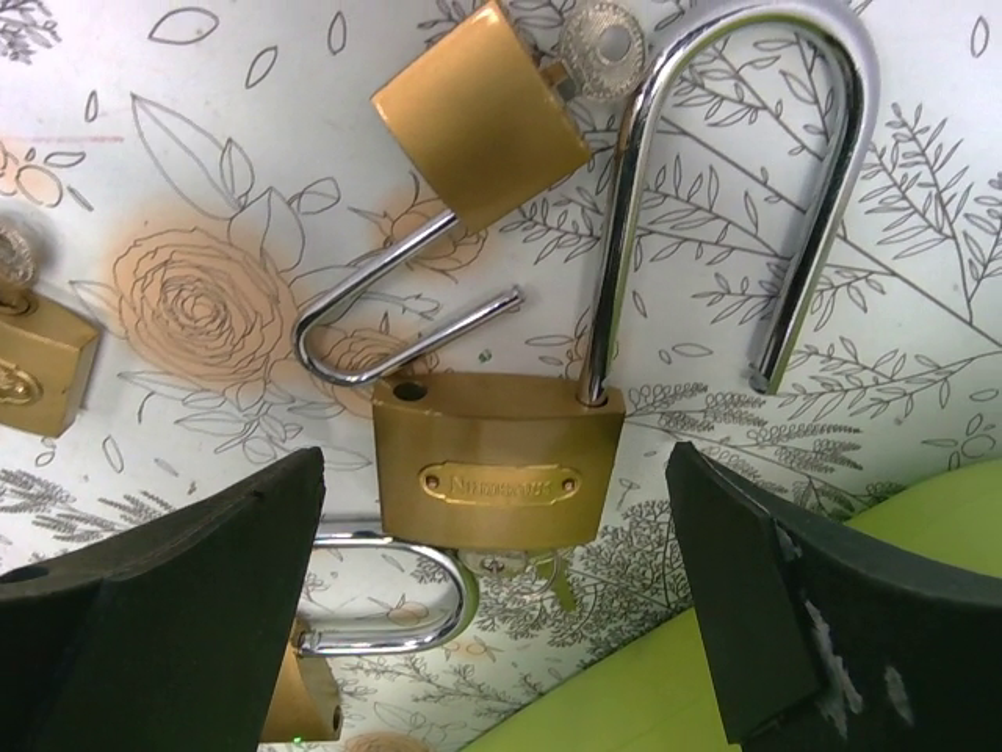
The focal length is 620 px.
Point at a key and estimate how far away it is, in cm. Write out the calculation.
Pixel: (603, 35)
Endpoints: (559, 44), (645, 59)
Apparent size = √((645 − 559)² + (59 − 44)²) = 87 px
Physical size ≈ 1.5 cm
Distance = focal length × physical size / apparent size = 620 × 1.5 / 87 = 10.7 cm
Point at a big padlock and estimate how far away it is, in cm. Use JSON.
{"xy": [498, 478], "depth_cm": 14.3}
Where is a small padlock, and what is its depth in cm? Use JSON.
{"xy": [478, 132], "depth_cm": 10.3}
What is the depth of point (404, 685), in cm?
23.2
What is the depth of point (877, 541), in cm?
9.1
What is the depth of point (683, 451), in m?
0.143
